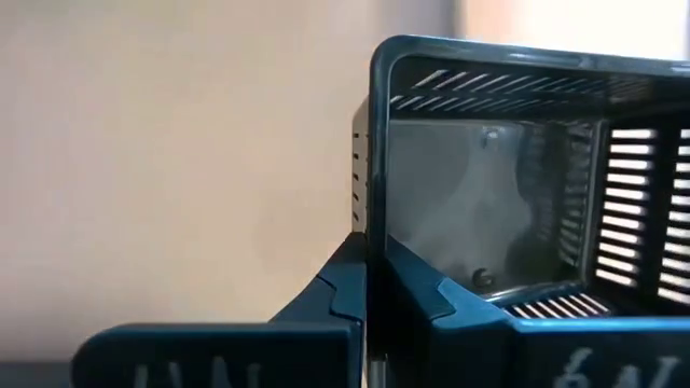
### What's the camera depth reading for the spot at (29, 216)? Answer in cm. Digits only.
26.5

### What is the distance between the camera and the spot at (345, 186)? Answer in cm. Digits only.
29.9

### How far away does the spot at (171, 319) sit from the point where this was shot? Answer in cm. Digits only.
28.2

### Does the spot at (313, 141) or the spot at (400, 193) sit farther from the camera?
spot at (313, 141)

